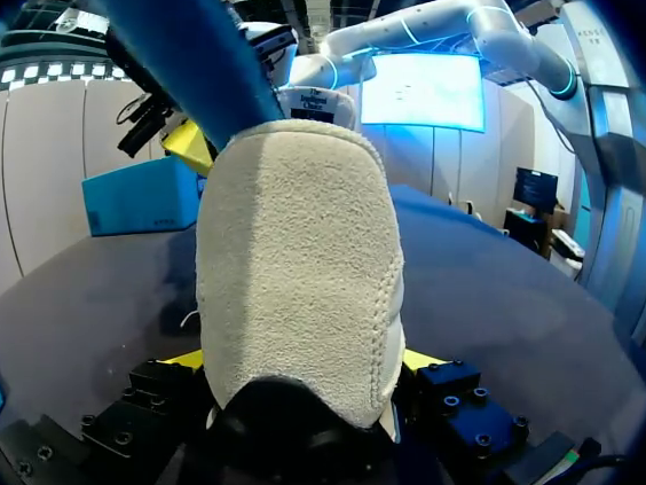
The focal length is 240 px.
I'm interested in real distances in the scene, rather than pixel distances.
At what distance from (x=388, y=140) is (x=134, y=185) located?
2.09 meters

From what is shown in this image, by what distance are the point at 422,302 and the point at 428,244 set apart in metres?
0.16

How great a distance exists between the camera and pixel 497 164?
73.61 inches

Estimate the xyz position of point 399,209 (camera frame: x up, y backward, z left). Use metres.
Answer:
(0.080, -0.558, -0.182)

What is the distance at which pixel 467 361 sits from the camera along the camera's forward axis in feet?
0.42

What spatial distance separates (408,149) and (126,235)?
86.44 inches

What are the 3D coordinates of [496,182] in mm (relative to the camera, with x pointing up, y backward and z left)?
(623, -1939, -1759)

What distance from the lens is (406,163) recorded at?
81.65 inches

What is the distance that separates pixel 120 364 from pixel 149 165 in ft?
1.21

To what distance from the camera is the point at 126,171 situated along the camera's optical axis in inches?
13.36

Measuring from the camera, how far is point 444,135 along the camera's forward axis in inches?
73.74

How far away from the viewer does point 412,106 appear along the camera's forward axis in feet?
5.32

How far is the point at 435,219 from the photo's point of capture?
48.0cm

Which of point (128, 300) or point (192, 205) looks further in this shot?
point (192, 205)

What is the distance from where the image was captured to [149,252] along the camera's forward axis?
296 millimetres

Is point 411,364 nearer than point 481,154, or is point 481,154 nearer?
point 411,364

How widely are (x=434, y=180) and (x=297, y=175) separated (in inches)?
92.05

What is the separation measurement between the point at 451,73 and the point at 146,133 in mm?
2046

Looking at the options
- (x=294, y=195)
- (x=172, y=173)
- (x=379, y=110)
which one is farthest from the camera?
(x=379, y=110)

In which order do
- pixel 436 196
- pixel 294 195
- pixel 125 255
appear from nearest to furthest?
pixel 294 195 → pixel 125 255 → pixel 436 196

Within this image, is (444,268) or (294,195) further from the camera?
(444,268)

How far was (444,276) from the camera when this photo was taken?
0.795ft

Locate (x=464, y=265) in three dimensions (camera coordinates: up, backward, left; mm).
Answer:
(-26, -269, -180)
